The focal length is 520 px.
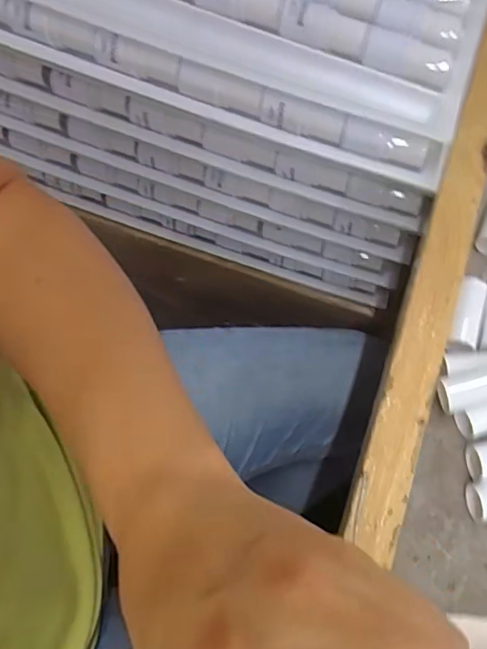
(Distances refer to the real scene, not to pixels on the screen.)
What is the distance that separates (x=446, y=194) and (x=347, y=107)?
0.086 m

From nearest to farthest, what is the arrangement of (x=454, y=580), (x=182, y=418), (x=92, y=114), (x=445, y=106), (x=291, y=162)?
1. (x=182, y=418)
2. (x=454, y=580)
3. (x=445, y=106)
4. (x=291, y=162)
5. (x=92, y=114)

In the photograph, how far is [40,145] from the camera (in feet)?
1.681

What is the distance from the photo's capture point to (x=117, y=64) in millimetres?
379

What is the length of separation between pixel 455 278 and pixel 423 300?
0.027 metres

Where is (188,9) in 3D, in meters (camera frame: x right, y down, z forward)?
(-0.030, -0.204, 0.367)

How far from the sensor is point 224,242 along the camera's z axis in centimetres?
55.2

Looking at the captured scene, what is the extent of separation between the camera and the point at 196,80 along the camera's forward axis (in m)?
0.364

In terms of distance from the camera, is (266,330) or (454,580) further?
(266,330)

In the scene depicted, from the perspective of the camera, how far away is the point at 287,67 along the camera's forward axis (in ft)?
1.146

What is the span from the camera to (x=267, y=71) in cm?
35.0

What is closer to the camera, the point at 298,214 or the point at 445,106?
the point at 445,106

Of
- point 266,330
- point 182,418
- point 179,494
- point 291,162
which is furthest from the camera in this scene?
point 266,330

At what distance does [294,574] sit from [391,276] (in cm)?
38.5

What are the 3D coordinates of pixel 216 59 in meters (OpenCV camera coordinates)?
(-0.012, -0.167, 0.351)

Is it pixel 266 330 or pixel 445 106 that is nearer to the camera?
pixel 445 106

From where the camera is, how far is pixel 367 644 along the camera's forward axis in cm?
12.3

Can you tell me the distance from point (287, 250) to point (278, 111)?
165 millimetres

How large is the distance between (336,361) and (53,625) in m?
0.299

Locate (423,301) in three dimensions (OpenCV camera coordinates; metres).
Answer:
(0.112, -0.013, 0.303)

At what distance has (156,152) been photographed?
454mm

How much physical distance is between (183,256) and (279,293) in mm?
112

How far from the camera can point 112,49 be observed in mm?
370
